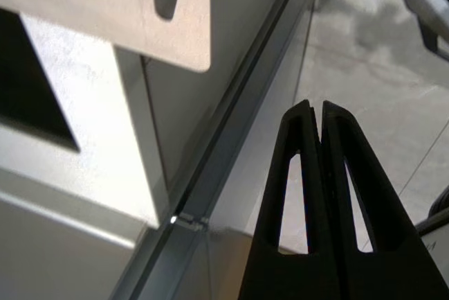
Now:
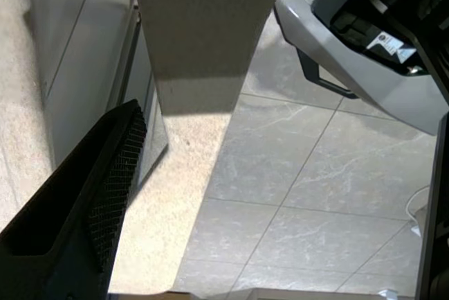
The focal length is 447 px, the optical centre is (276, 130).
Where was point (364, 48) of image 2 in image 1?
out of view
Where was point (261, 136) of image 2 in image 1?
[391, 111]
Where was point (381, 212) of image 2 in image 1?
out of view
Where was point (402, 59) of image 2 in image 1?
out of view
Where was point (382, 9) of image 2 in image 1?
out of view
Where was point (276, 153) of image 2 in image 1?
[404, 130]
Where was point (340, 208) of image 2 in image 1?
out of view
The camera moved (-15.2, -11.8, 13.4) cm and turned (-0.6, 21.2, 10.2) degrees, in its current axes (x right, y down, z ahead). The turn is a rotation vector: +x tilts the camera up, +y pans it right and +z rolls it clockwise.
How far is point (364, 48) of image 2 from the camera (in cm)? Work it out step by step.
Same point in image 1: out of view, so can't triangulate
Estimated depth ≈ 89.4 cm
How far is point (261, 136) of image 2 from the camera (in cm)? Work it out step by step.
Same point in image 1: (391, 111)
Lens distortion: small
Corrected for the turn = (391, 111) rotated by (0.6, -21.2, -10.2) degrees = (218, 102)
Disparity in x = 218 - 261 = -43 px
Pixels from centre = 218 - 276 = -58 px
Depth = (focal length × move right - pixels from centre × move ahead) / disparity = (447 × (-15.2) - (-58) × 13.4) / (-43) = (-6794.4 - (-777.2)) / (-43) = -6017.2 / (-43) = 139.9 cm
